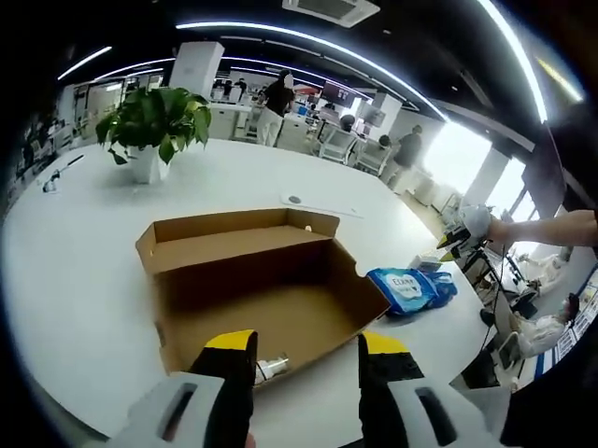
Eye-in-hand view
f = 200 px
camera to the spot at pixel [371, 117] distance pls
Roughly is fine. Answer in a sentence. Measured from the camera, the spot at pixel [371, 117] is 283 centimetres away.
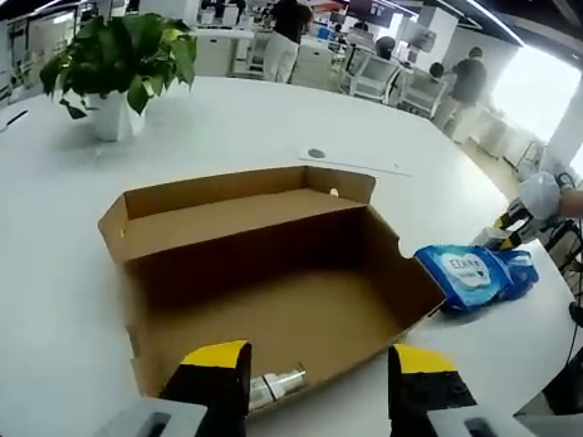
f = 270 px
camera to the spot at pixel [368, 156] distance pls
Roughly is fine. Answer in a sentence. Measured from the camera, the spot at pixel [368, 156] is 63 centimetres away.
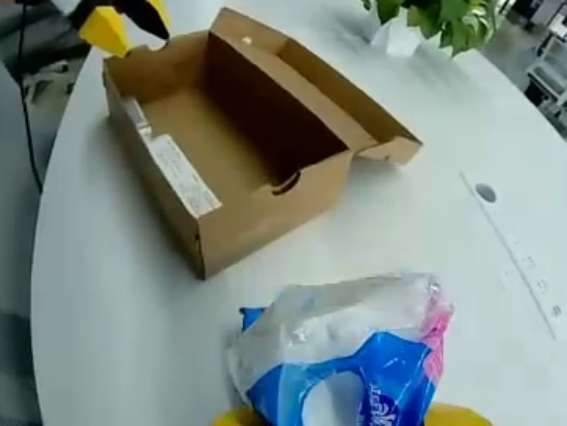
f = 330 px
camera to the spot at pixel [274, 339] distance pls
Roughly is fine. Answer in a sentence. Measured from the camera, the spot at pixel [274, 339] is 8 centimetres away.
